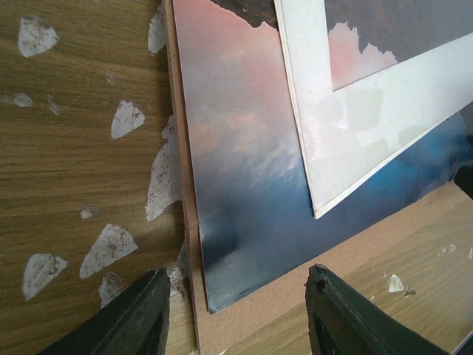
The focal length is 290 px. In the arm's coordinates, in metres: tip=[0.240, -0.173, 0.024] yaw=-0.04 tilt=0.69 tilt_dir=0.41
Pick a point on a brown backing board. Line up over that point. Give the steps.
Brown backing board: pixel (219, 330)
Going straight down, the gripper lands at: (215, 269)
Error right in the image ≈ 0.003 m
Error up in the image ≈ -0.028 m
Image right, in the arm's axes = (cos(yaw), sin(yaw)) = (cos(-0.04), sin(-0.04)) = (0.999, -0.040)
Image up, in the arm's axes = (-sin(yaw), cos(yaw)) = (0.040, 0.999)
Move = error right × image right + error up × image up = 0.003 × (0.999, -0.040) + (-0.028) × (0.040, 0.999) = (0.002, -0.028) m
Target = tip + move = (0.240, -0.173) + (0.002, -0.028) = (0.242, -0.201) m
Distance to move = √(0.002² + (-0.028)²) = 0.028 m
Lined up before moving (within 0.02 m)? 0.028 ≥ 0.02, so no
